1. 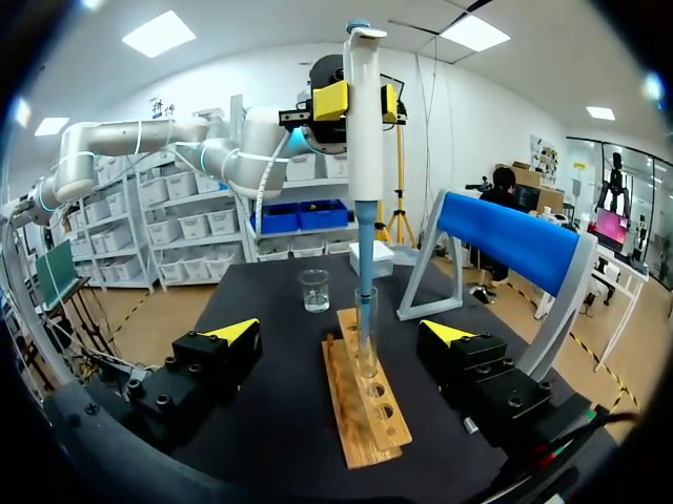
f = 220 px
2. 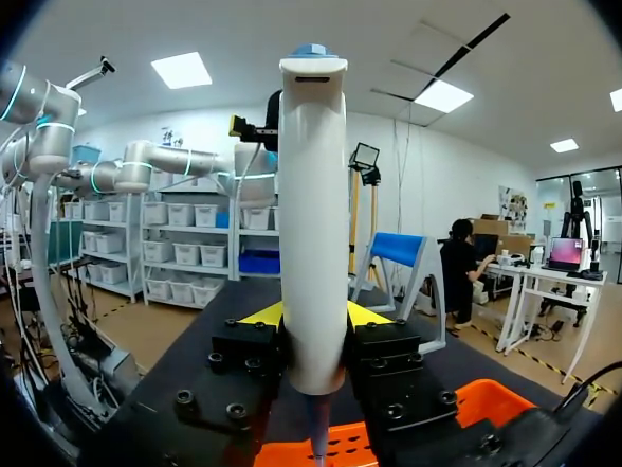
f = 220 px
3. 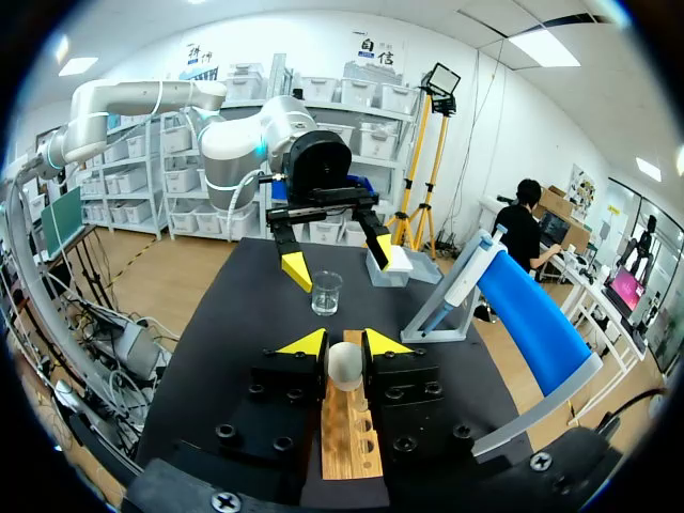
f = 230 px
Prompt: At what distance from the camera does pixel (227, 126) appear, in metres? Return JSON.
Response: {"answer_m": 0.3}

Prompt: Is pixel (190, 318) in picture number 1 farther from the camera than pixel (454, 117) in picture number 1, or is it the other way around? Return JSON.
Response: {"answer": "pixel (454, 117) in picture number 1"}

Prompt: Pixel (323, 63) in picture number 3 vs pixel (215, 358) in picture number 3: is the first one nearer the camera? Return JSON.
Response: {"answer": false}

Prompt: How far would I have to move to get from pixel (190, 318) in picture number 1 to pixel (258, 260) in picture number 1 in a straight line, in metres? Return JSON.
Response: {"answer_m": 0.9}

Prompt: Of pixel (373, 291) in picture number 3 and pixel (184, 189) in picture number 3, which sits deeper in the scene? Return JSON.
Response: {"answer": "pixel (184, 189) in picture number 3"}

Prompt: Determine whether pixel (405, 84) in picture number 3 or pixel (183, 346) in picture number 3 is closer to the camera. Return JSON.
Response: {"answer": "pixel (183, 346) in picture number 3"}

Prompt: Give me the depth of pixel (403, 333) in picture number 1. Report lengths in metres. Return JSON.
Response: {"answer_m": 0.4}

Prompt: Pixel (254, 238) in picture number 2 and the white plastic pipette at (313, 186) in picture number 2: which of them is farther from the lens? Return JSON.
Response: {"answer": "pixel (254, 238) in picture number 2"}

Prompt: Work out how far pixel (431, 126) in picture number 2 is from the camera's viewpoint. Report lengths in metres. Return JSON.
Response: {"answer_m": 2.8}

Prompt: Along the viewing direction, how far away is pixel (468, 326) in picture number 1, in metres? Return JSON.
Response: {"answer_m": 0.4}

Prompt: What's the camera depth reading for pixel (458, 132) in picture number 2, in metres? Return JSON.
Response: {"answer_m": 2.8}

